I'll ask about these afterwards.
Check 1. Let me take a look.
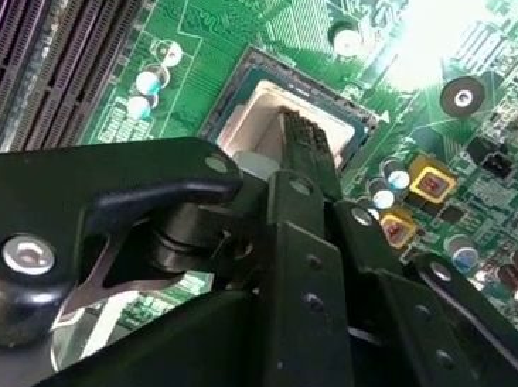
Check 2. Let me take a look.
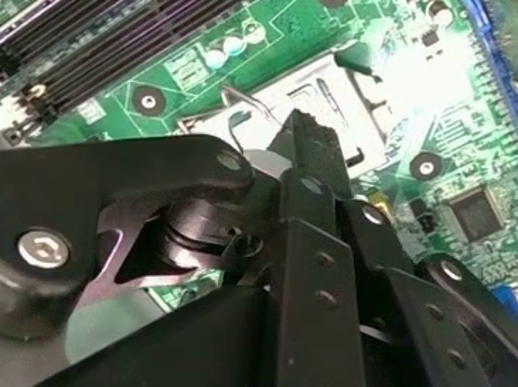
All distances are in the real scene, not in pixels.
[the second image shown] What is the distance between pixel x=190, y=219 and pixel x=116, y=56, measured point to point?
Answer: 10.1 centimetres.
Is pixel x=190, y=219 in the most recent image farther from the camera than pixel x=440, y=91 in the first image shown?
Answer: No.
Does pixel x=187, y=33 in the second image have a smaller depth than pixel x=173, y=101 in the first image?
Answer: No.
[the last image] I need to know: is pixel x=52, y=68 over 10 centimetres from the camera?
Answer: Yes.
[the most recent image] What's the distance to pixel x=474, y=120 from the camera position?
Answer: 20.3 centimetres.
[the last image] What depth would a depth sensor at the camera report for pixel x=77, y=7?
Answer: 18.2 centimetres.
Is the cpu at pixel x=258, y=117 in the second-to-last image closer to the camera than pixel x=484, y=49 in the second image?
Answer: Yes.
